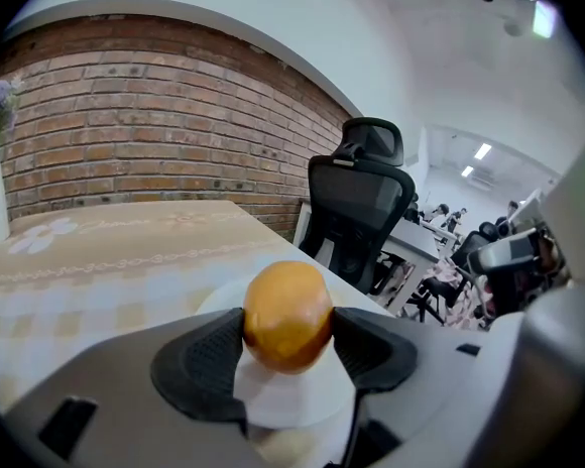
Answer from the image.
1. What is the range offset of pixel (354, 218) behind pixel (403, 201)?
0.161 m
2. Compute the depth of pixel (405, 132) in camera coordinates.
1.558 m
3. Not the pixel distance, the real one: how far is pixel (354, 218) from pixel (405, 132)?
2.047 m
